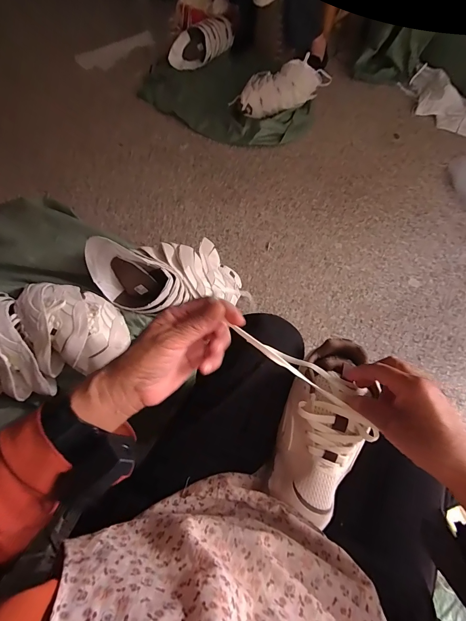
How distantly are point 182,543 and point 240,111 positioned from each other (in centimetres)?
144.6

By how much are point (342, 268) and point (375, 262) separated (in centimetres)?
11.9

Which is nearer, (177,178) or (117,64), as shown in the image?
(177,178)

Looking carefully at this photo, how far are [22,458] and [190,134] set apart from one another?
1.357m

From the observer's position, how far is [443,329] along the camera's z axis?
0.903 meters

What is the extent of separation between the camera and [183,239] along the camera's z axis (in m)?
1.056

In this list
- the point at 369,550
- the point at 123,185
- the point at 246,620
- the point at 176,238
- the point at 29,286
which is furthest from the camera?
the point at 123,185

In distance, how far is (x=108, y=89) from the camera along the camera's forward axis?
1.479m

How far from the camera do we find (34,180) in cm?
118.7

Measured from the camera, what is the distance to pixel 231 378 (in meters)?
0.432

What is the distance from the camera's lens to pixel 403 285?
96.9 cm

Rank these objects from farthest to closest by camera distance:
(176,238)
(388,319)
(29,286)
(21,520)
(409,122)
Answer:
(409,122)
(176,238)
(388,319)
(29,286)
(21,520)

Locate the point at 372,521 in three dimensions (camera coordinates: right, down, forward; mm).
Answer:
(148, 223, 335)

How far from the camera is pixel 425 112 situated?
1.351 metres

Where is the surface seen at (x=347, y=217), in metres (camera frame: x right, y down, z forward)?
(0.397, -0.322, 1.098)

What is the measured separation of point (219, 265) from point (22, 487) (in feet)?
2.140

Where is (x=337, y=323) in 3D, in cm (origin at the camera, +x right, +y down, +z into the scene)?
(29.9, 3.8, 90.5)

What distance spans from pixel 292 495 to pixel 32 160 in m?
1.477

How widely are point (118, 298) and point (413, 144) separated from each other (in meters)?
1.287

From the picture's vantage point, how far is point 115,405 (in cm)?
28.7

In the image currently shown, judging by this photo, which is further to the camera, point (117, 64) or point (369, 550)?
point (117, 64)

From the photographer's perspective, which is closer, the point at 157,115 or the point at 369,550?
the point at 369,550

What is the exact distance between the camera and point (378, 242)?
3.428 feet
